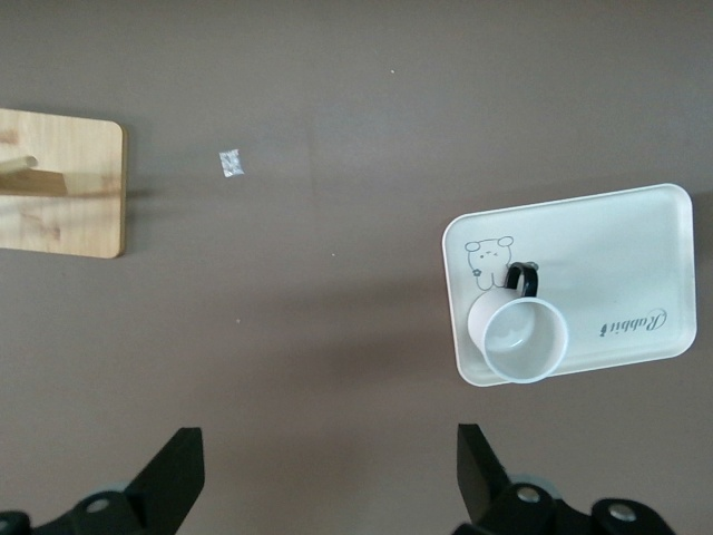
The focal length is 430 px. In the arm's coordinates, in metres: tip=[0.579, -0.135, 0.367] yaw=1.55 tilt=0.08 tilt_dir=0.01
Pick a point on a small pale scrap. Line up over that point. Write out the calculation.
Small pale scrap: pixel (228, 158)
Where the gripper would land: (350, 273)
Gap right in the image ≈ -0.141 m
Gap up in the image ≈ 0.141 m
Image right, in the arm's axes = (cos(yaw), sin(yaw)) = (cos(1.55), sin(1.55)) = (0.021, 1.000)
Image up, in the arm's axes = (-sin(yaw), cos(yaw)) = (-1.000, 0.021)
Move = gap right × image right + gap up × image up = -0.141 × (0.021, 1.000) + 0.141 × (-1.000, 0.021) = (-0.144, -0.138) m
New position = tip + move = (0.579, -0.135) + (-0.144, -0.138) = (0.435, -0.273) m
Length of the move = √((-0.144)² + (-0.138)²) = 0.199 m
Lined up to begin with (within 0.02 m)? 0.199 ≥ 0.02, so no
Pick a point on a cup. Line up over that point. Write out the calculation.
Cup: pixel (518, 331)
Where the gripper would land: (350, 273)
Gap right in the image ≈ 0.210 m
Gap up in the image ≈ -0.079 m
Image right, in the arm's axes = (cos(yaw), sin(yaw)) = (cos(1.55), sin(1.55)) = (0.021, 1.000)
Image up, in the arm's axes = (-sin(yaw), cos(yaw)) = (-1.000, 0.021)
Move = gap right × image right + gap up × image up = 0.210 × (0.021, 1.000) + (-0.079) × (-1.000, 0.021) = (0.083, 0.208) m
New position = tip + move = (0.579, -0.135) + (0.083, 0.208) = (0.662, 0.073) m
Length of the move = √(0.083² + 0.208²) = 0.224 m
Lined up to begin with (within 0.02 m)? 0.224 ≥ 0.02, so no
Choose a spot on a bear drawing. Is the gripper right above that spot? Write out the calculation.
Bear drawing: pixel (488, 255)
Where the gripper would land: (350, 273)
Gap right in the image ≈ 0.169 m
Gap up in the image ≈ 0.019 m
Image right, in the arm's axes = (cos(yaw), sin(yaw)) = (cos(1.55), sin(1.55)) = (0.021, 1.000)
Image up, in the arm's axes = (-sin(yaw), cos(yaw)) = (-1.000, 0.021)
Move = gap right × image right + gap up × image up = 0.169 × (0.021, 1.000) + 0.019 × (-1.000, 0.021) = (-0.015, 0.169) m
New position = tip + move = (0.579, -0.135) + (-0.015, 0.169) = (0.564, 0.034) m
Length of the move = √((-0.015)² + 0.169²) = 0.170 m
Lined up (within 0.02 m)? 0.170 ≥ 0.02, so no
